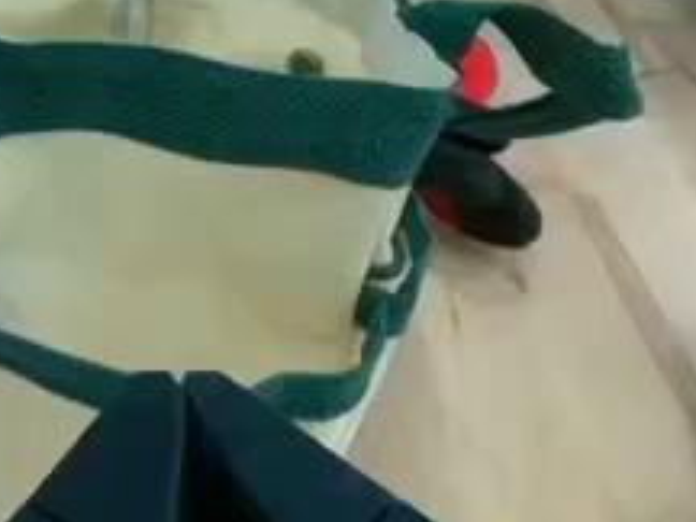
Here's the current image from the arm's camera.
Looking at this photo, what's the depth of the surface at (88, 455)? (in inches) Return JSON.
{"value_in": 3.2}
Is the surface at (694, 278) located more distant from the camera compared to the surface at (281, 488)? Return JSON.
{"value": true}
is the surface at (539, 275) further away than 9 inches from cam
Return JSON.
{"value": true}
